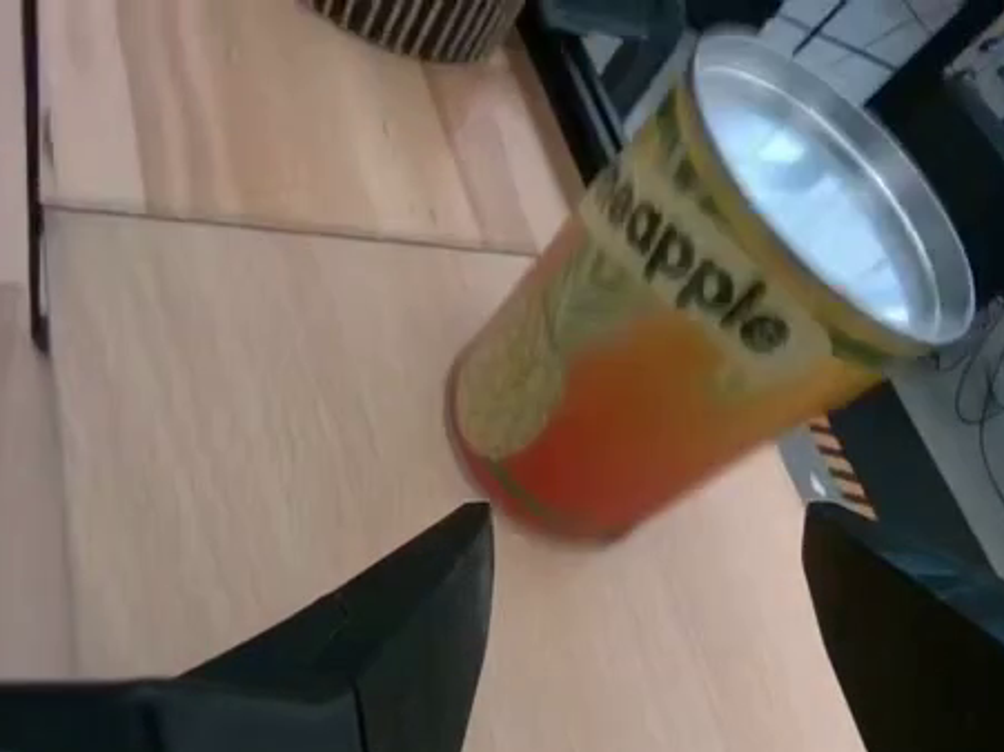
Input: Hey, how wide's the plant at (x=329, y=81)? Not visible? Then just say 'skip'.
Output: skip
